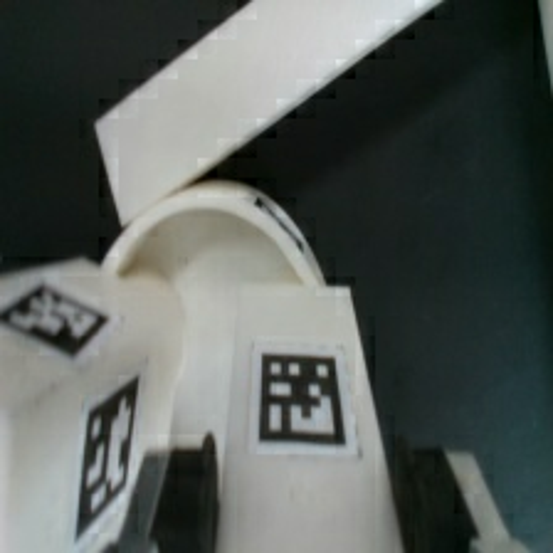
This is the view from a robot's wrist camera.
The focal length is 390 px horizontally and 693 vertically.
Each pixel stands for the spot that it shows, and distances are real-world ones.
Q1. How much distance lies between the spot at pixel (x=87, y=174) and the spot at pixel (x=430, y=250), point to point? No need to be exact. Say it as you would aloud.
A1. Six inches

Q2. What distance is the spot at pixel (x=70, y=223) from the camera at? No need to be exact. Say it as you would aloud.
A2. Six inches

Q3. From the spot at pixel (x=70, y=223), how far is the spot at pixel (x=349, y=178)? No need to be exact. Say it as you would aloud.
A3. Five inches

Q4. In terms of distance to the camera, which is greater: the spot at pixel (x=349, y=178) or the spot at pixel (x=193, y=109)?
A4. The spot at pixel (x=349, y=178)

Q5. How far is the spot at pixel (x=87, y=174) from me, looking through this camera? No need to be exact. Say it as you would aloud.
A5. Six inches

